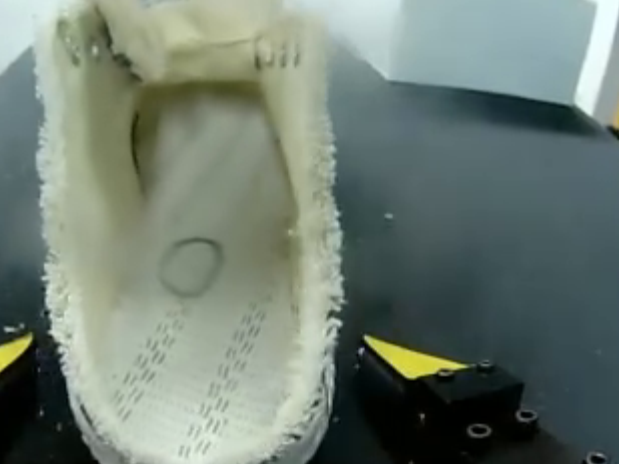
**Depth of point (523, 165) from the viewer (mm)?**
300 mm

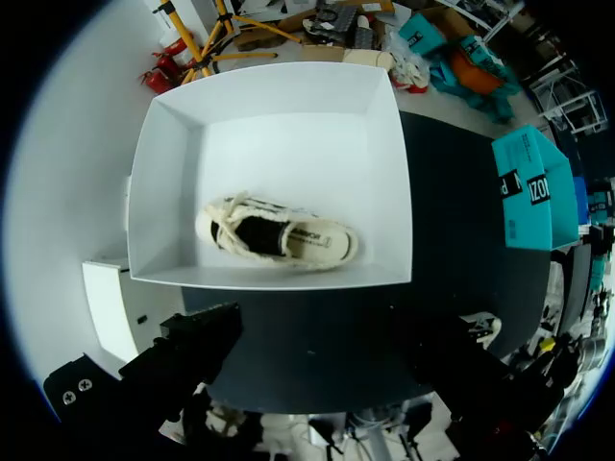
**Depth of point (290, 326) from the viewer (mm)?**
343 mm

